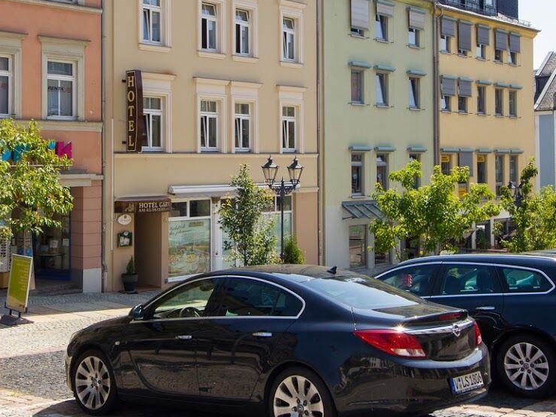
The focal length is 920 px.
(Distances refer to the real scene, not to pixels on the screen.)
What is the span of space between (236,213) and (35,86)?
238 inches

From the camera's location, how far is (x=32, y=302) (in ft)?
72.0

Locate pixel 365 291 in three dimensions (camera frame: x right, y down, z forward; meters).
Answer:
(0.82, 0.77, 8.62)

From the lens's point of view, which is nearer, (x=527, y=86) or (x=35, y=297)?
(x=35, y=297)

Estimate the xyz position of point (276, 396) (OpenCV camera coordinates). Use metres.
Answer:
(-0.01, 1.61, 8.02)

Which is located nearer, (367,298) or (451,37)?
(367,298)

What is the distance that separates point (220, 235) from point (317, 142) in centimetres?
567

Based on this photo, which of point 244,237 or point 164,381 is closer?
point 164,381

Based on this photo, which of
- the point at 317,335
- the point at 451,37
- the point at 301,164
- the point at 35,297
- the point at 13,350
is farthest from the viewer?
the point at 451,37

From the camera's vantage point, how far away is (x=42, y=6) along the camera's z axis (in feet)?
75.2

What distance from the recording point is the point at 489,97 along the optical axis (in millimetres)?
41249

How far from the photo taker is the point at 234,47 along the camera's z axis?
28257mm

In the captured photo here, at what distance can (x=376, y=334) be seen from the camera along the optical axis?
25.2 ft

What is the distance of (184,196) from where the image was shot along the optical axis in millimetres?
26595

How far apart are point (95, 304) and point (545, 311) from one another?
1401 cm

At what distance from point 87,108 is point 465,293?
49.8 feet

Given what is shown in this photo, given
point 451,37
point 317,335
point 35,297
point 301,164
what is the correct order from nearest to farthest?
point 317,335 → point 35,297 → point 301,164 → point 451,37

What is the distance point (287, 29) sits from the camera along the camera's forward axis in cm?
3060

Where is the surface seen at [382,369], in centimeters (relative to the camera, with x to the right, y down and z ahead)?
(85, 130, 757)

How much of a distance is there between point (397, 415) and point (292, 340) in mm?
1082

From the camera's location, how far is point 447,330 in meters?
8.02

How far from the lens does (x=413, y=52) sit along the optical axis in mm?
36321

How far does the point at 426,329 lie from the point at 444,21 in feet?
104
